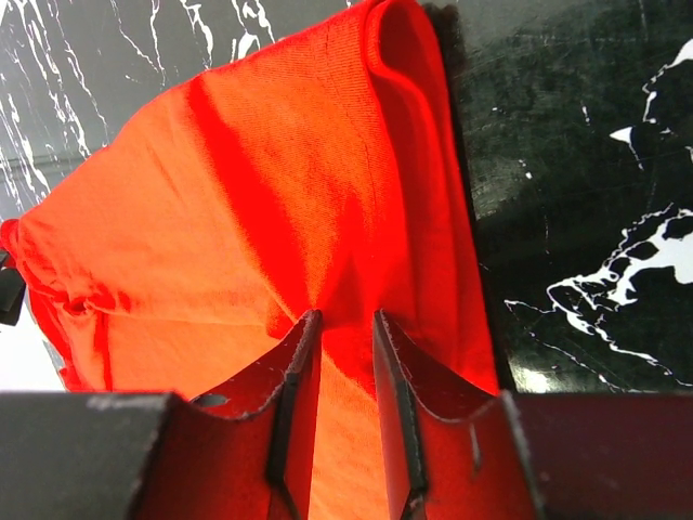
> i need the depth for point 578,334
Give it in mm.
115 mm.
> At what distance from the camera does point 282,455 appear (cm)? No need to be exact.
7 cm.
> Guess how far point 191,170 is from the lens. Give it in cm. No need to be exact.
20 cm.
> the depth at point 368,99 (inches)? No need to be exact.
5 in.
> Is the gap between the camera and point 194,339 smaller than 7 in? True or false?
False.
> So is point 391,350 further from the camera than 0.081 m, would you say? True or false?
True.
